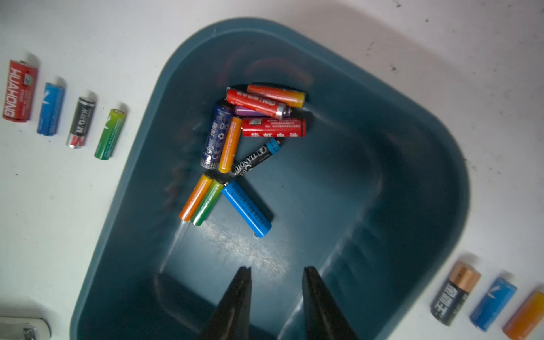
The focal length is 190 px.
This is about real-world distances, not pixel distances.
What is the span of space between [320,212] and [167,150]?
4.77 inches

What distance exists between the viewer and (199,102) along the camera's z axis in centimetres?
12.8

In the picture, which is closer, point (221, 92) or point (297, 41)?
point (297, 41)

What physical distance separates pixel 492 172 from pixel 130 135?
292 millimetres

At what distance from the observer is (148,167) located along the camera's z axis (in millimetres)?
116

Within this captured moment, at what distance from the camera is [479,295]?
0.160 metres

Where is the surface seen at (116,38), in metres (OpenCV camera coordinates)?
(-0.125, -0.098, 0.153)

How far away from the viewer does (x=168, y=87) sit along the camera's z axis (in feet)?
0.318

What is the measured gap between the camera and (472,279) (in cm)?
14.7

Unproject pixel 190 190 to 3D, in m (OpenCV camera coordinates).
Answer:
(-0.071, 0.017, 0.166)

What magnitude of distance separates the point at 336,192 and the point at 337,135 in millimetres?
42

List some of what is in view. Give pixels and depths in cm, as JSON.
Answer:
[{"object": "box", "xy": [338, 191], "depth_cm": 15.3}]

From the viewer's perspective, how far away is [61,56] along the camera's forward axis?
0.159 metres

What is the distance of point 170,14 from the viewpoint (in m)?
0.147

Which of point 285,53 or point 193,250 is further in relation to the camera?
point 193,250

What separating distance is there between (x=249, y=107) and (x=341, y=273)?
5.33 inches

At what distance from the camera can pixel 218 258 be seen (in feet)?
0.567

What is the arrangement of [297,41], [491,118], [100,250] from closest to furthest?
[297,41] → [100,250] → [491,118]
